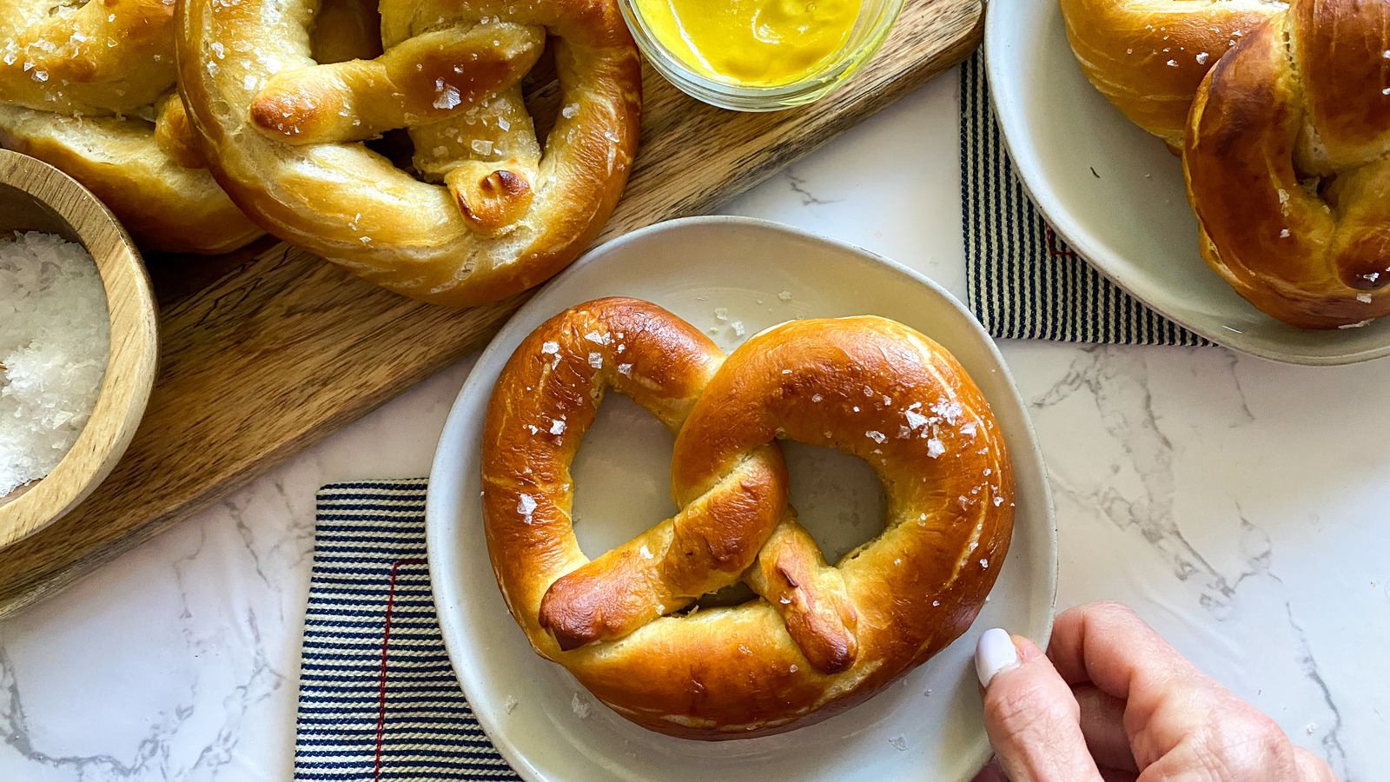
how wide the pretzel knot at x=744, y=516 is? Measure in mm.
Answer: 131 mm
